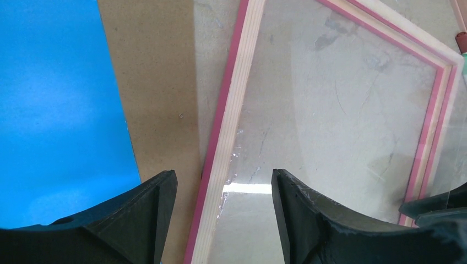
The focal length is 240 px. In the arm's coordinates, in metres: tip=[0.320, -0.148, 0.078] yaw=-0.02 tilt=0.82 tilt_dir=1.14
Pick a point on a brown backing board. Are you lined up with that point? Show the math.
Brown backing board: pixel (160, 82)
Spot straight below the gripper: (198, 156)
Error right in the picture ~ -0.031 m
Error up in the picture ~ 0.061 m
Picture right, in the arm's axes = (cos(yaw), sin(yaw)) = (cos(-0.02), sin(-0.02)) = (1.000, -0.020)
Picture up, in the arm's axes = (-sin(yaw), cos(yaw)) = (0.020, 1.000)
Move = error right * picture right + error up * picture up = -0.031 * (1.000, -0.020) + 0.061 * (0.020, 1.000) = (-0.030, 0.062) m
Target = tip + move = (0.320, -0.148) + (-0.030, 0.062) = (0.290, -0.086) m
Length of the move = sqrt((-0.030)**2 + 0.062**2) = 0.069 m
Lined up (within 0.02 m)? 0.069 >= 0.02, so no
